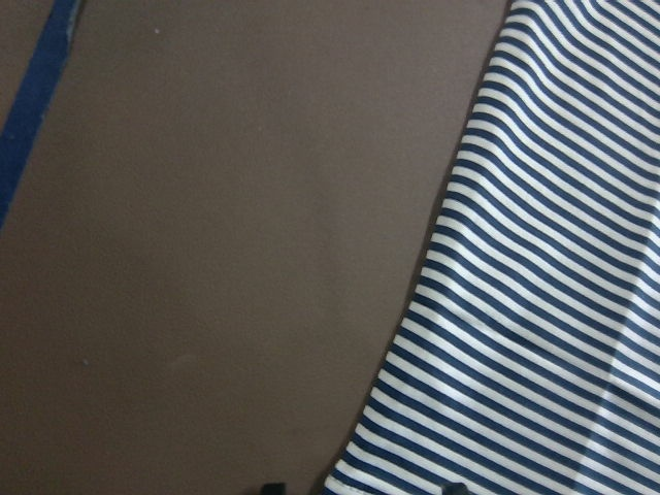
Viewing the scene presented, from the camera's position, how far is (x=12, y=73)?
0.514 feet

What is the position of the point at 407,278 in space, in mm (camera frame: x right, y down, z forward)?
(28, 11, 176)

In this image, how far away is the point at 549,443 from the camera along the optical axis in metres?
0.18

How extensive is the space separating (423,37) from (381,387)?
0.13m

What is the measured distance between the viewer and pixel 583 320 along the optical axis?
19.1 cm

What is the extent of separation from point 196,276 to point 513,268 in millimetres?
119

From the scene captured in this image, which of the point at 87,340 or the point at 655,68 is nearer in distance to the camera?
the point at 87,340

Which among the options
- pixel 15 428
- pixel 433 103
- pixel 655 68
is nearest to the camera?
pixel 15 428

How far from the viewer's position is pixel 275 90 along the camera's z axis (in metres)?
0.17

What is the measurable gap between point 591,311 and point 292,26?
0.527 ft

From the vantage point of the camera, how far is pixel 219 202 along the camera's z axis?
0.17 m

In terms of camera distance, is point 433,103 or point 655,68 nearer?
point 433,103

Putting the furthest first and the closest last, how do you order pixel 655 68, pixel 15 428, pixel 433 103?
pixel 655 68
pixel 433 103
pixel 15 428

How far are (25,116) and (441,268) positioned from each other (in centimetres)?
15.2

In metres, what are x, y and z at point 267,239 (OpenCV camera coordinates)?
(-0.022, -0.004, 0.167)

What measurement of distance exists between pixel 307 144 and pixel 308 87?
0.85 inches

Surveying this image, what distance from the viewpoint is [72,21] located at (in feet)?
0.53

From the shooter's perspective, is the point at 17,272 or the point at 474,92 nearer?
the point at 17,272

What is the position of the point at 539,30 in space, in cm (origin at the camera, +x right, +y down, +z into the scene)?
(8.7, -9.1, 19.8)

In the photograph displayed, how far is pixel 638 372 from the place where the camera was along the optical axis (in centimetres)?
19.4

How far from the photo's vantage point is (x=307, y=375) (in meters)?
0.17

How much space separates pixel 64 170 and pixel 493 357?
164 millimetres

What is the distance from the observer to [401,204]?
0.18 metres
